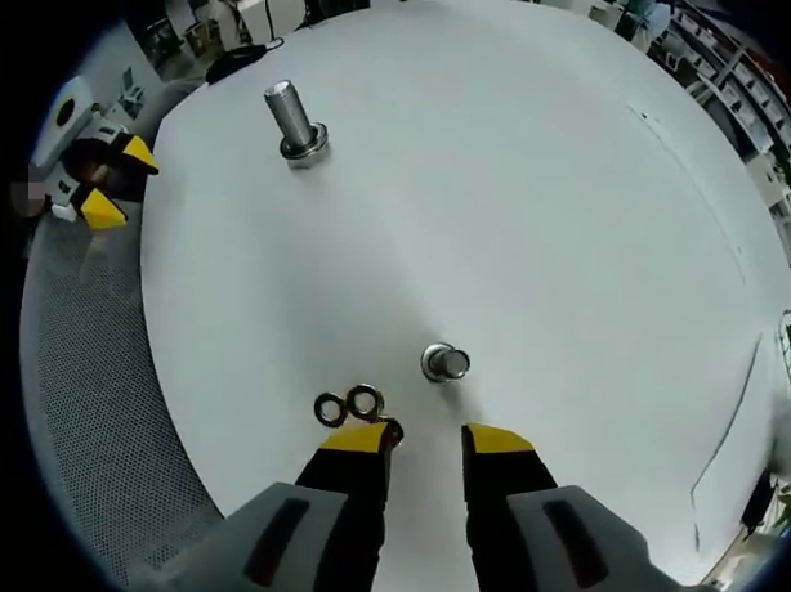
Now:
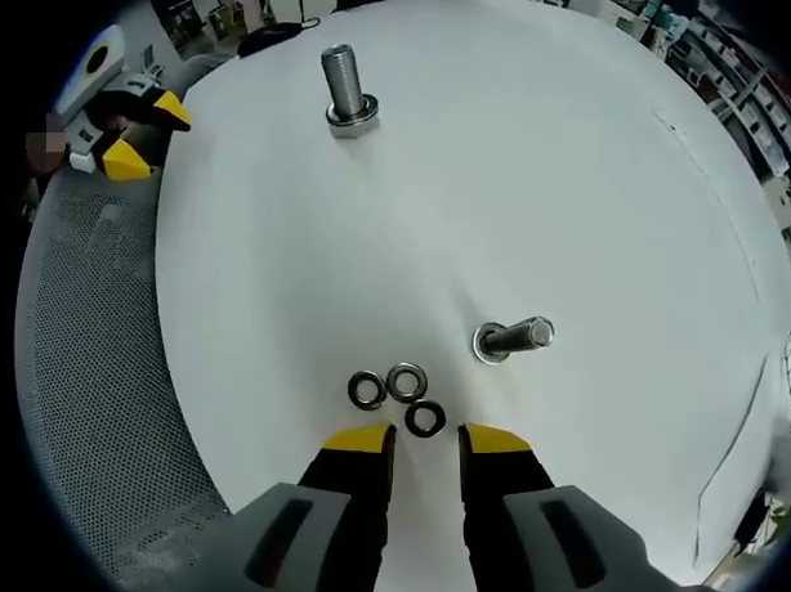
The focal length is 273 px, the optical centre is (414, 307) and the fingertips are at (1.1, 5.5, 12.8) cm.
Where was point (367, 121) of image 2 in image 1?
[318, 151]
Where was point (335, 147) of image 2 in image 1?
[291, 177]
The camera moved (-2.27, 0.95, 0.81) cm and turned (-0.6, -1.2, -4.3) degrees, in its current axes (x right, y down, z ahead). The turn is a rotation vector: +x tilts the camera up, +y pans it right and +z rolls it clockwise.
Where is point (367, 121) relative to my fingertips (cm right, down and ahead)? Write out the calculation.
In image 1: (318, 151)
Lens distortion: too large to triangulate
Depth ≈ 14.9 cm
Right of the camera ≈ -3.1 cm
Down from the camera ≈ -12.4 cm
From the fingertips = (right, down, depth) − fingertips = (-3.1, -12.4, 14.9) − (1.1, 5.5, 12.8) = (-4.2, -17.9, 2.1) cm
Between the fingers? no
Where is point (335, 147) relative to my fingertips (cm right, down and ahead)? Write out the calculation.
In image 1: (291, 177)
Lens distortion: too large to triangulate
Depth ≈ 15.9 cm
Right of the camera ≈ -5.4 cm
Down from the camera ≈ -11.1 cm
From the fingertips = (right, down, depth) − fingertips = (-5.4, -11.1, 15.9) − (1.1, 5.5, 12.8) = (-6.5, -16.6, 3.1) cm
Between the fingers? no
